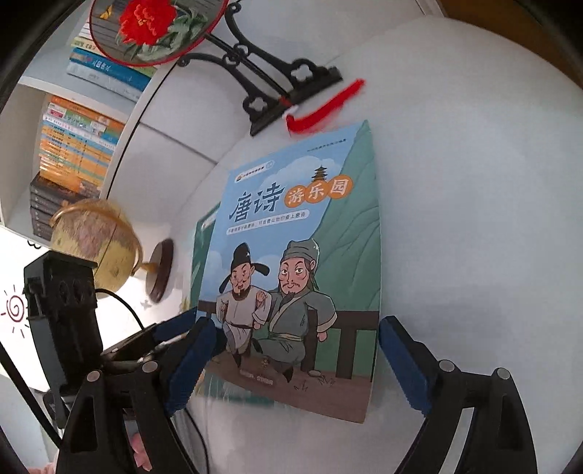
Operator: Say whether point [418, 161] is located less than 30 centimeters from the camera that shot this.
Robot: yes
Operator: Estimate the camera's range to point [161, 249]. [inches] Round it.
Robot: 15 inches
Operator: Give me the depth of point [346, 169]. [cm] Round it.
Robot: 14 centimeters
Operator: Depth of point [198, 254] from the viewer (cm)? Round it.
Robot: 26 centimeters
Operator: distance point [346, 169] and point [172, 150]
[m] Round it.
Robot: 0.33 meters
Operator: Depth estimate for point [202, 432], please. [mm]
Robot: 190 millimeters
